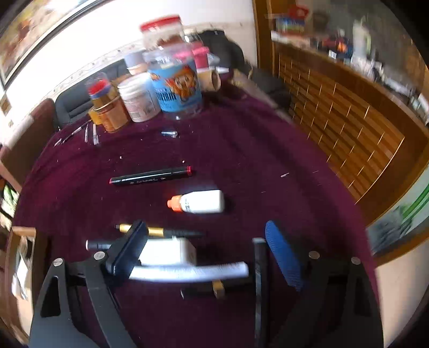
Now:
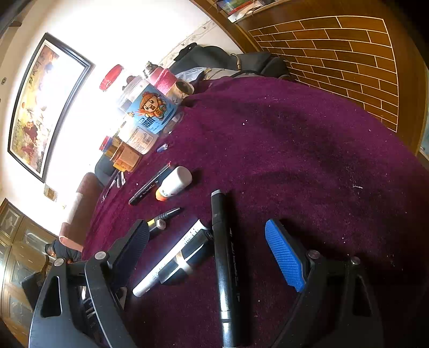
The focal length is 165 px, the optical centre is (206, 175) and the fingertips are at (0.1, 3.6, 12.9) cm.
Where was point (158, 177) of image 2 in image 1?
[168, 175]
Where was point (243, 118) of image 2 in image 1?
[282, 166]
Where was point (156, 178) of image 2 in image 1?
[164, 175]
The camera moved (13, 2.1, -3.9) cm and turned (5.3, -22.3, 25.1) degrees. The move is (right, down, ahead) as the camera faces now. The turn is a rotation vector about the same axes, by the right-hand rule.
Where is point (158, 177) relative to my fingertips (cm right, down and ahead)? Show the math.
Match in image 1: (168, 175)
Lens distortion: small
Corrected for the turn = (168, 175) rotated by (-5.3, 22.3, -25.1) degrees = (238, 192)
Shift in x = 238 − 158 = 80 px
Pixels from centre = 238 − 206 = 32 px
Depth = (focal length × move right − pixels from centre × move ahead) ÷ shift = (165 × 13 − 32 × (-3.9)) ÷ 80 = (2145 − (-124.8)) ÷ 80 = 2269.8 ÷ 80 = 28.4 cm
Right of the camera = (x − centre x) × depth ÷ focal length = (158 − 206) × 28.4 ÷ 165 = -8.3 cm
Down from the camera = (y − centre y) × depth ÷ focal length = (177 − 175) × 28.4 ÷ 165 = 0.3 cm
From the fingertips = (right, down, depth) − fingertips = (-8.3, 0.3, 28.4) − (0.1, 3.6, 12.9) = (-8.4, -3.3, 15.5) cm
Between the fingers? no
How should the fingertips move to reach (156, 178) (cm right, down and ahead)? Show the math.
Match in image 1: (164, 175)
Lens distortion: small
Corrected for the turn = (164, 175) rotated by (-5.3, 22.3, -25.1) degrees = (234, 194)
Shift in x = 234 − 156 = 78 px
Pixels from centre = 234 − 206 = 28 px
Depth = (focal length × move right − pixels from centre × move ahead) ÷ shift = (165 × 13 − 28 × (-3.9)) ÷ 78 = (2145 − (-109.2)) ÷ 78 = 2254.2 ÷ 78 = 28.9 cm
Right of the camera ≈ -9.0 cm
Down from the camera ≈ 0.6 cm
From the fingertips = (right, down, depth) − fingertips = (-9.0, 0.6, 28.9) − (0.1, 3.6, 12.9) = (-9.1, -3.0, 16.0) cm
Between the fingers? no
